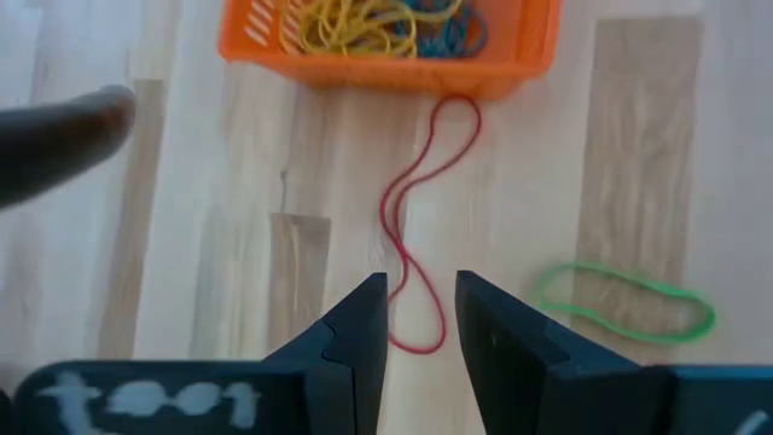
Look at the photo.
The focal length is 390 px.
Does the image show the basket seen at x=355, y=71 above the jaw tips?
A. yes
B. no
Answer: A
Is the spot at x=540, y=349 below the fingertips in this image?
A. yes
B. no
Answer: A
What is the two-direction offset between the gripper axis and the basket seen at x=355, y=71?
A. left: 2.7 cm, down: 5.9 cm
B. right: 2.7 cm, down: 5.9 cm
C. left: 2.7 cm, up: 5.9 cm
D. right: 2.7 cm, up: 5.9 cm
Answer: C
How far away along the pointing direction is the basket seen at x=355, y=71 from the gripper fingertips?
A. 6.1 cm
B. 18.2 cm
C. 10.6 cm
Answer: C
